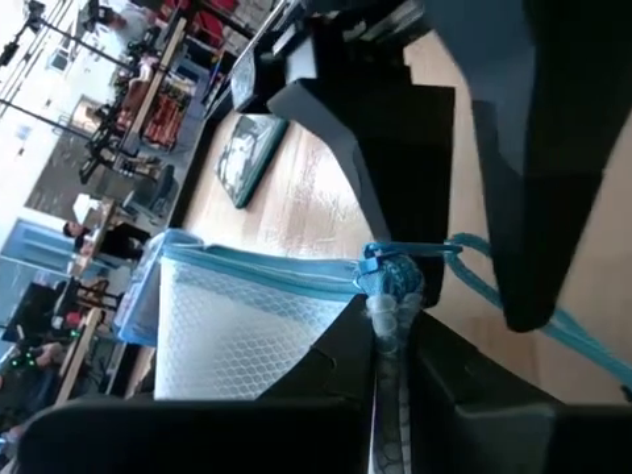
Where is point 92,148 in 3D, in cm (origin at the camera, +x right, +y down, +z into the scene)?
(-184.9, -73.8, 364.4)

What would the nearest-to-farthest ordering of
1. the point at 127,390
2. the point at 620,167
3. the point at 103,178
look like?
1. the point at 620,167
2. the point at 127,390
3. the point at 103,178

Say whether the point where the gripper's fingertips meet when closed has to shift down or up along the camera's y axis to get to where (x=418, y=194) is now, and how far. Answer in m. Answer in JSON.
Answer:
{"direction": "up", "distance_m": 0.033}

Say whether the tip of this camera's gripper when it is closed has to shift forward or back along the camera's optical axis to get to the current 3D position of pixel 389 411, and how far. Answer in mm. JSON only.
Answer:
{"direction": "back", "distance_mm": 24}

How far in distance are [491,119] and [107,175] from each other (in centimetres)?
444.1

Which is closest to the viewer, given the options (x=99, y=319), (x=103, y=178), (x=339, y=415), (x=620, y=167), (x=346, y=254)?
(x=339, y=415)

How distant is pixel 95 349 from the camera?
10.243 feet

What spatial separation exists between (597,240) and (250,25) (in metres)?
4.507

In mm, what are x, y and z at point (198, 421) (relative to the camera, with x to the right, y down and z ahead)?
(-9, 15, 35)

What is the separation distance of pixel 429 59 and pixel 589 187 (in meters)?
0.203

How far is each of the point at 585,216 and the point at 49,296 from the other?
481.2 centimetres

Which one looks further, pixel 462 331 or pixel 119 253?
pixel 119 253

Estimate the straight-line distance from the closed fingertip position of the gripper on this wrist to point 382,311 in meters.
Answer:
0.020

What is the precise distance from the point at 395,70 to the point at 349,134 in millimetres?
30

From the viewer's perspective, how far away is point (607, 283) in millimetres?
123

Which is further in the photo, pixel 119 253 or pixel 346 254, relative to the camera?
pixel 119 253

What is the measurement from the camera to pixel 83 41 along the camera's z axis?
12.581 ft

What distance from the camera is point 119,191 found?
4104 mm

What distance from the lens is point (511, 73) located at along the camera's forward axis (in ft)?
0.238

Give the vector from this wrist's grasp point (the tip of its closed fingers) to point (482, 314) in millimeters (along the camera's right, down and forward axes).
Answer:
(46, 9, 49)

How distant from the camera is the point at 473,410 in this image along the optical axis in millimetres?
53

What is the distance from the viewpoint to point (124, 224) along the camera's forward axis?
4.248 meters

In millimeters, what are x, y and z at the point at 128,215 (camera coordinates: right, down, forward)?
(-1831, -212, 4282)

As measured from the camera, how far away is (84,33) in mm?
3839

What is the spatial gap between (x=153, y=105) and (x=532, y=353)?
12.287 feet

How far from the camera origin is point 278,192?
39.1 centimetres

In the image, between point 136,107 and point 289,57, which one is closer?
point 289,57
